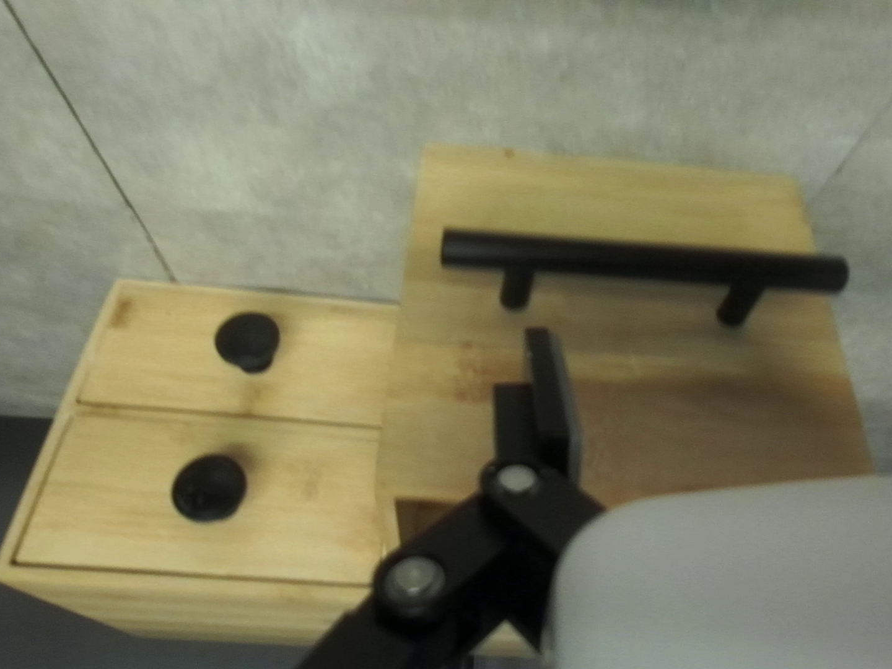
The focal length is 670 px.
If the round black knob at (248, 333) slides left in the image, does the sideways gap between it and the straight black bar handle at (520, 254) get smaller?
no

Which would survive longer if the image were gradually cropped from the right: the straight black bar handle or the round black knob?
the round black knob

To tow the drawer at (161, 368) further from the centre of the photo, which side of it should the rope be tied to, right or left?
left

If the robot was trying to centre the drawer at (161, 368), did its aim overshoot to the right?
yes

